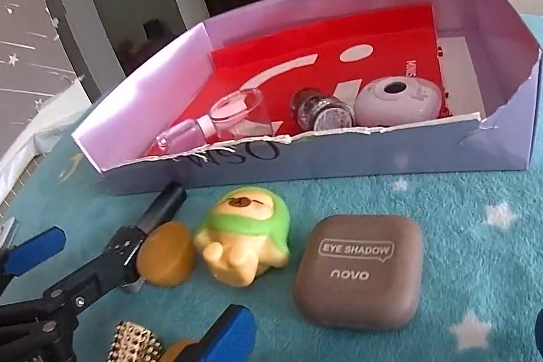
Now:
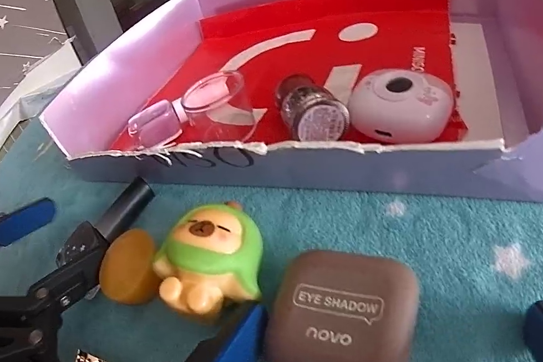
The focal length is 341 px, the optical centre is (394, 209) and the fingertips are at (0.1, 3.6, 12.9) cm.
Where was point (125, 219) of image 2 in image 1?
[165, 214]
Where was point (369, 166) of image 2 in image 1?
[375, 148]
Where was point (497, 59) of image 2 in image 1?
[479, 64]
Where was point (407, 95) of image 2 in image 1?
[402, 94]
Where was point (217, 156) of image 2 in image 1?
[247, 151]
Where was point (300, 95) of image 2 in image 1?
[312, 102]
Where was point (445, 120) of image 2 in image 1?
[436, 113]
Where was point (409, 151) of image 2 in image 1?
[406, 129]
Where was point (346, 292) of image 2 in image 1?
[362, 241]
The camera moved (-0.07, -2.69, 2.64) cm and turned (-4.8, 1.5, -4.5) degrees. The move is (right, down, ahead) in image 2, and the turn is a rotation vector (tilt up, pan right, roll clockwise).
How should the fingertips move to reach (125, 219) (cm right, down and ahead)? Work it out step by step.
Same point in image 1: (165, 214)
Lens distortion: too large to triangulate
Estimated depth ≈ 14.4 cm
Right of the camera ≈ -14.7 cm
Down from the camera ≈ 0.5 cm
From the fingertips = (right, down, depth) − fingertips = (-14.7, 0.5, 14.4) − (0.1, 3.6, 12.9) = (-14.8, -3.1, 1.5) cm
Between the fingers? no
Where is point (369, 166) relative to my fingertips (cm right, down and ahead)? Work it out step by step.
Same point in image 1: (375, 148)
Lens distortion: small
Corrected for the turn = (375, 148) rotated by (4.8, -1.5, 4.5) degrees = (372, 116)
Disparity in y = 116 − 166 = -50 px
Pixels from centre = 116 − 209 = -93 px
Depth = (focal length × move down − pixels from centre × move ahead) / disparity = (341 × (-2.69) − (-93) × 2.64) / (-50) = (-917.29 − (-245.52)) / (-50) = -671.77 / (-50) = 13.4 cm
Right of the camera = (x − centre x) × depth / focal length = (369 − 394) × 13.4 / 341 = -1.0 cm
Down from the camera = (y − centre y) × depth / focal length = (166 − 209) × 13.4 / 341 = -1.7 cm
From the fingertips = (right, down, depth) − fingertips = (-1.0, -1.7, 13.4) − (0.1, 3.6, 12.9) = (-1.1, -5.3, 0.5) cm
Between the fingers? no
